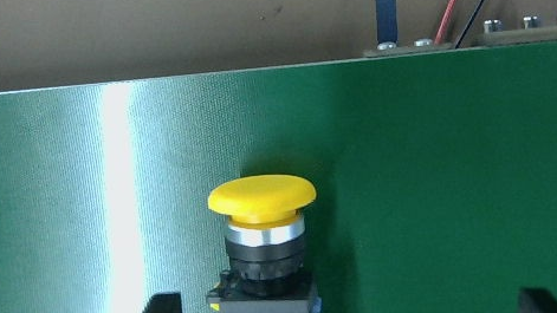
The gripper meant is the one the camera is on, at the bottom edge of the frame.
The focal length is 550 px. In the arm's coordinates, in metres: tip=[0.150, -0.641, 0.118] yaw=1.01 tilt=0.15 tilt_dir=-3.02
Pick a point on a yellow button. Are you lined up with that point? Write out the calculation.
Yellow button: at (269, 200)
Where the gripper would land: (350, 250)
Gap right in the picture ≈ -0.030 m
Gap up in the picture ≈ 0.023 m
Picture right, in the arm's axes = (cos(yaw), sin(yaw)) = (cos(1.01), sin(1.01)) = (0.532, 0.847)
Picture up, in the arm's axes = (-sin(yaw), cos(yaw)) = (-0.847, 0.532)
Move = gap right × picture right + gap up × picture up = -0.030 × (0.532, 0.847) + 0.023 × (-0.847, 0.532) = (-0.035, -0.013) m
New position = tip + move = (0.150, -0.641) + (-0.035, -0.013) = (0.115, -0.654) m
Distance to move = √((-0.035)² + (-0.013)²) = 0.037 m
Lined up (within 0.02 m)? 0.037 ≥ 0.02, so no
